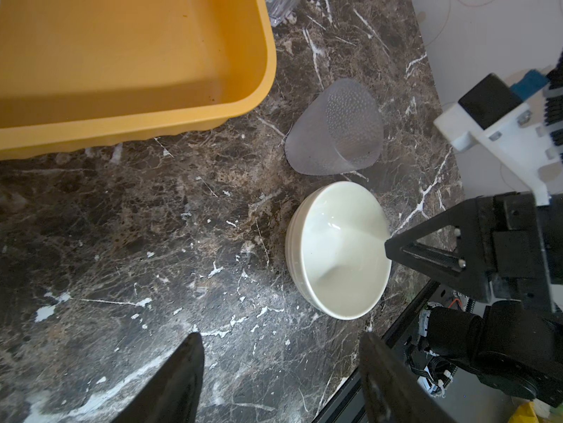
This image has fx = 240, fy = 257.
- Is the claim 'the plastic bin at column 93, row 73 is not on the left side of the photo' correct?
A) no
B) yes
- A
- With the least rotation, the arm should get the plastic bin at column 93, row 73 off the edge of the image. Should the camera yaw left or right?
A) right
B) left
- A
